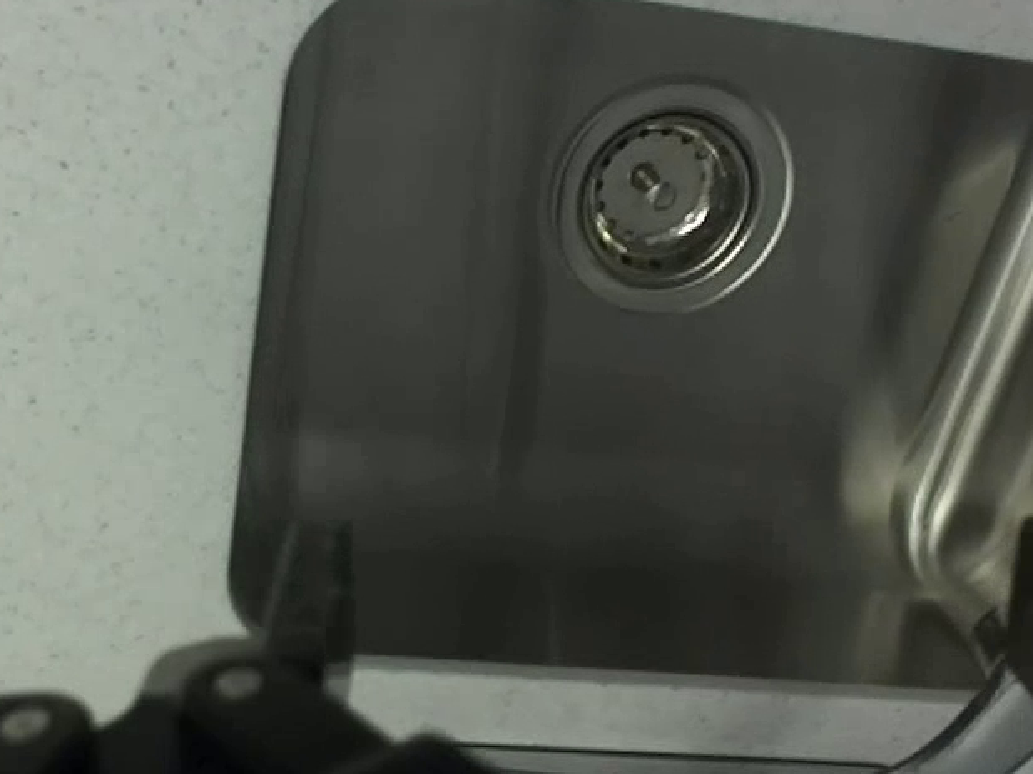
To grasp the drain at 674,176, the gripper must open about 4.4 inches.
